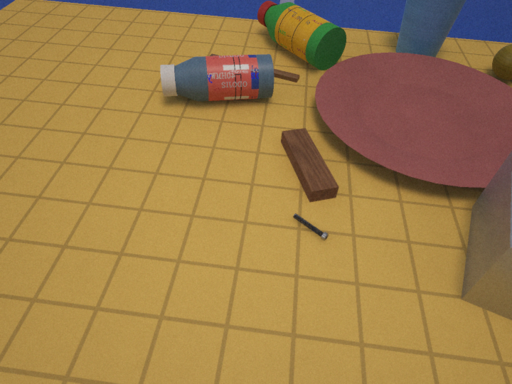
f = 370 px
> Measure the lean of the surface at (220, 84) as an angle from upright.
15 deg
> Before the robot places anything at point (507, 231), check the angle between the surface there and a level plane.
89 deg
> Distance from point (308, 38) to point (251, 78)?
0.102 meters
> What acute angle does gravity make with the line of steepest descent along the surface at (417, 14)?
6 deg
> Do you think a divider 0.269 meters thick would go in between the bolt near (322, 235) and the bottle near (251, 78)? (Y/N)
N
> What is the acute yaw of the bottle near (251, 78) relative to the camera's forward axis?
79 deg
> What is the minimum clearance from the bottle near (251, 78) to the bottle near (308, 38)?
0.057 meters
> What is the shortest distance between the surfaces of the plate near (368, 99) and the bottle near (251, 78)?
0.042 meters
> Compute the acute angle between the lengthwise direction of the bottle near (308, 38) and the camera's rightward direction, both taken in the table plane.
54 deg
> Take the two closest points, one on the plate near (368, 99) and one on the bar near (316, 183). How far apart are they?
0.018 meters
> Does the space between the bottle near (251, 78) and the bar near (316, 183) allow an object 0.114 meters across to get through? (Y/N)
N
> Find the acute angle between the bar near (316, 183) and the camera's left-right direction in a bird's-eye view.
75 deg
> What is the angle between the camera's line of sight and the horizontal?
47 deg
